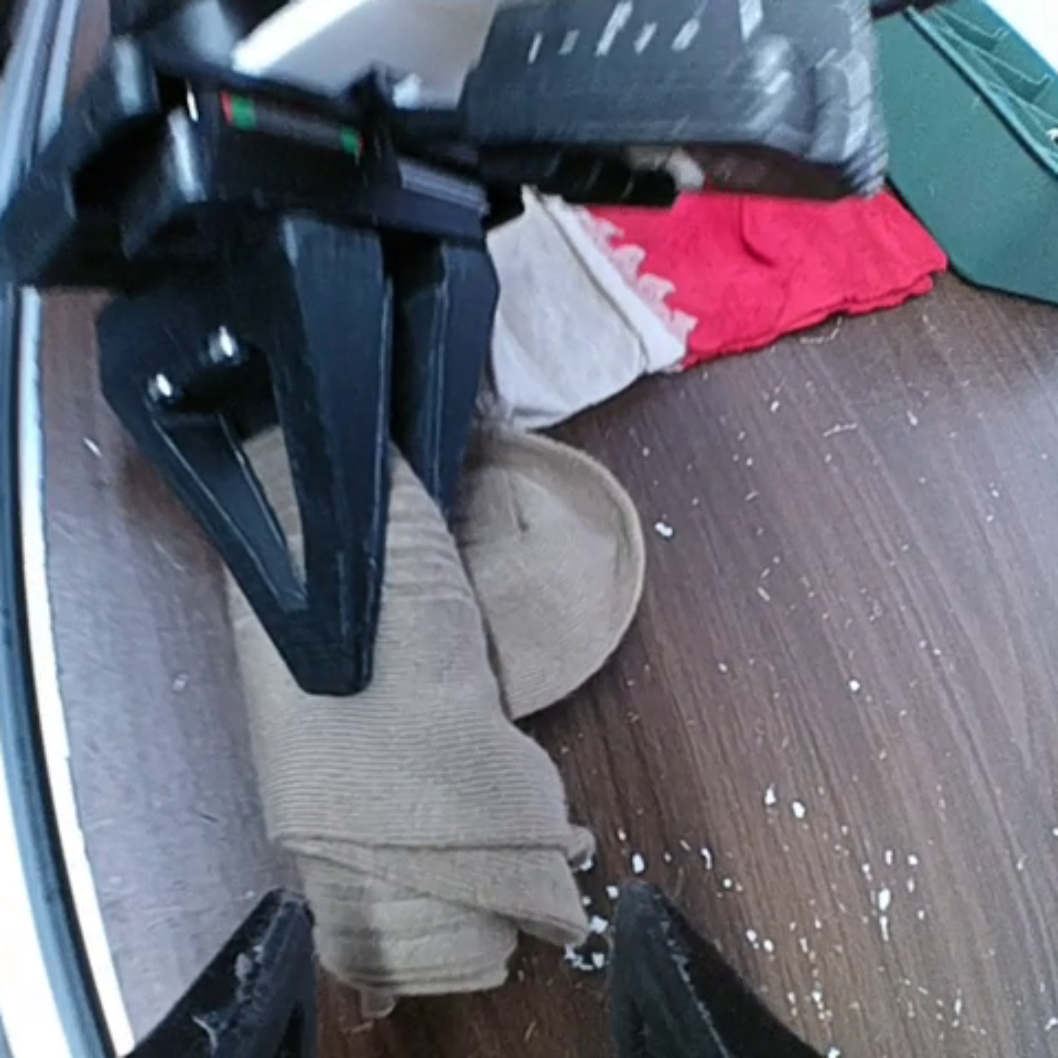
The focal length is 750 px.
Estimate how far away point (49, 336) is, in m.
0.179
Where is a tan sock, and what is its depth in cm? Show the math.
Position in the image: (547, 527)
Opposite edges: (520, 432), (590, 676)
Size in pixels = √((590 - 520)² + (676 - 432)²) = 254 px
True size ≈ 5.9 cm
Depth = focal length × true size / size in pixels = 750 × 5.9 / 254 = 17.4 cm
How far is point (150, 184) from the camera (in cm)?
9.2
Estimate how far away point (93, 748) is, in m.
0.140
